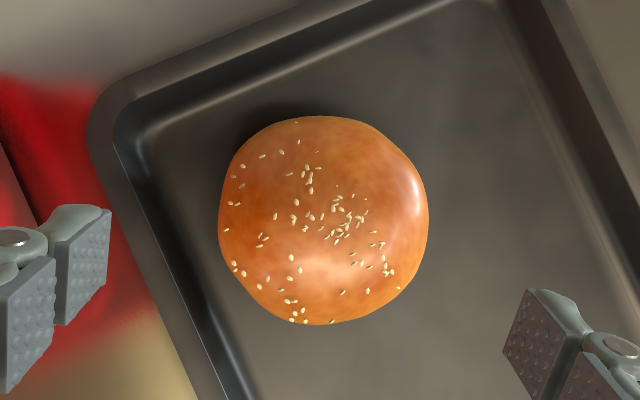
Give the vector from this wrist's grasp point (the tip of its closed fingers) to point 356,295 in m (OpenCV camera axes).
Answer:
(0.018, 0.021, 0.094)

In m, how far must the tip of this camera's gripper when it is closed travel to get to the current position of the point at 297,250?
0.09

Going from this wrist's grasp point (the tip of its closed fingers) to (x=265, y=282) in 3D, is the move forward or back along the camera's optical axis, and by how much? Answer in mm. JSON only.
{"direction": "forward", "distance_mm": 92}

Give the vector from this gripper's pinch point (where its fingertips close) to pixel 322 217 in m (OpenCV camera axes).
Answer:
(0.002, -0.016, 0.086)

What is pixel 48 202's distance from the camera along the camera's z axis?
280 millimetres

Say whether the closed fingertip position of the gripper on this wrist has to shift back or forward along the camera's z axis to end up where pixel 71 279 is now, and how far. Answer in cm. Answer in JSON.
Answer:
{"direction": "back", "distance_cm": 2.6}

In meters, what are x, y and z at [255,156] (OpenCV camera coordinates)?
(-0.030, -0.020, 0.244)

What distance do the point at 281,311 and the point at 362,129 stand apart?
95 millimetres

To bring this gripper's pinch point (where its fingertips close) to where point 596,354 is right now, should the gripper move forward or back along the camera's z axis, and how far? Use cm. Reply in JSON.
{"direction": "back", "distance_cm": 2.7}

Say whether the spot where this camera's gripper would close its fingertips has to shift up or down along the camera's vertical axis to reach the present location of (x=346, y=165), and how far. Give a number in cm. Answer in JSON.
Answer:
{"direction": "up", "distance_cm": 4.0}

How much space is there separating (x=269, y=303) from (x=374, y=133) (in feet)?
0.31

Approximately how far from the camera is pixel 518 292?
0.29 m

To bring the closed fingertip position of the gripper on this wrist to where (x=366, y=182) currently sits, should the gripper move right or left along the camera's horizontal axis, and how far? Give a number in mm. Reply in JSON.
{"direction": "right", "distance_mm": 22}

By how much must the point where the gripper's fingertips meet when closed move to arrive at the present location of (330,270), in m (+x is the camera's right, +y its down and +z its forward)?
(0.006, 0.008, 0.089)

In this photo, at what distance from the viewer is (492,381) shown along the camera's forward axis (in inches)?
11.44

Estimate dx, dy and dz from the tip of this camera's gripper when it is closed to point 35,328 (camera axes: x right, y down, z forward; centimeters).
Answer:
(-5.8, 0.3, -4.0)

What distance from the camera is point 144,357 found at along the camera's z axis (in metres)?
0.28

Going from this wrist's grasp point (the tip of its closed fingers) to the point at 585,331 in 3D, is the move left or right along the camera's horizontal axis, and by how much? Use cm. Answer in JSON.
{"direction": "right", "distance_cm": 6.6}

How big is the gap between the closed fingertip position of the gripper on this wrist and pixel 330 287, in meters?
0.09

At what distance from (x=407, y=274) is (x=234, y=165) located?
0.323 ft
